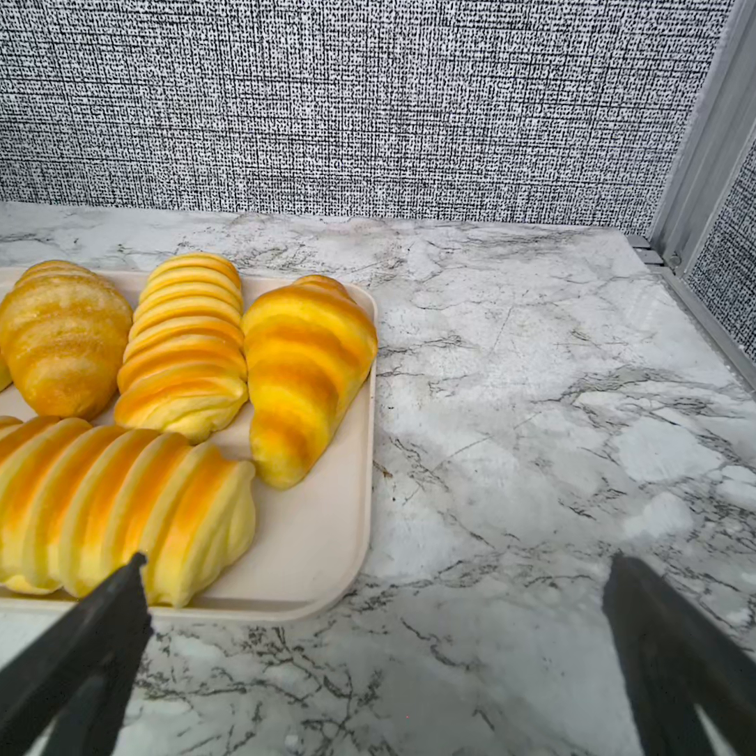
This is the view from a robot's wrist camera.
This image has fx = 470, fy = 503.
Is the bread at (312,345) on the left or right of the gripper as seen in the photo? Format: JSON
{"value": "left"}
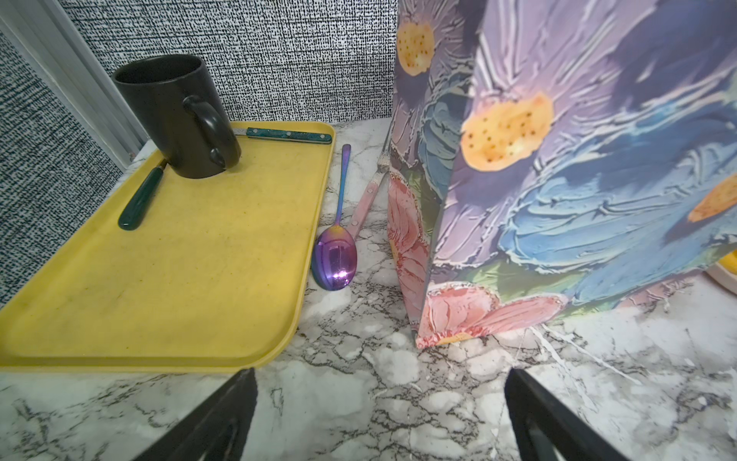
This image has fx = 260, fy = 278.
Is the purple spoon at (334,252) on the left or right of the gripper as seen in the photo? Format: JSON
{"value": "left"}
